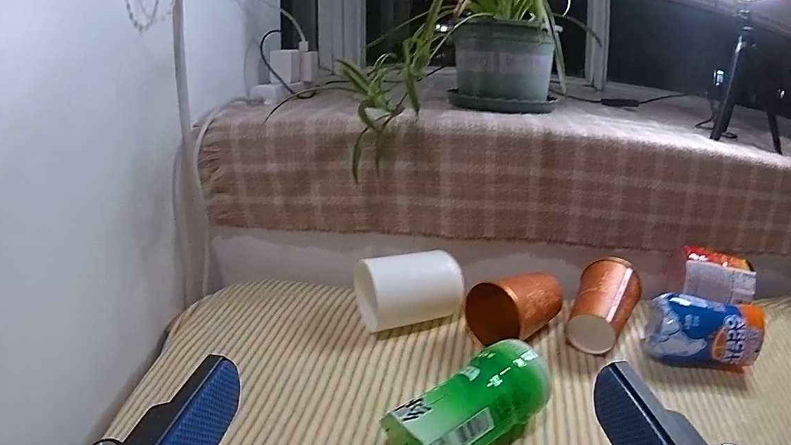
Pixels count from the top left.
Operator: Mirror the photo across its vertical centre line. From the green cup located at (470, 418), which way is the blue-and-orange cup located at (706, 332) now, right or left?
Robot: left
Operator: To pan the camera from the blue-and-orange cup located at (706, 332) toward the potted plant, which way should it not turn, left or right?
Robot: right
Operator: If this image loads line by line from the top down, which of the blue-and-orange cup located at (706, 332) or the green cup located at (470, 418) appears on screen first?
Robot: the blue-and-orange cup
Operator: If the photo is rotated 90 degrees clockwise, which ends up farther left: the green cup located at (470, 418) or the potted plant?
Robot: the green cup
Operator: Someone sharing the camera's viewpoint is told to glance toward the red-and-white carton located at (720, 276). With 12 o'clock straight ahead, should they glance nearer 9 o'clock or 3 o'clock?
Robot: 3 o'clock
Operator: If this photo were cropped to just its right half, would most of the red-and-white carton located at (720, 276) survive the crop?
Robot: yes
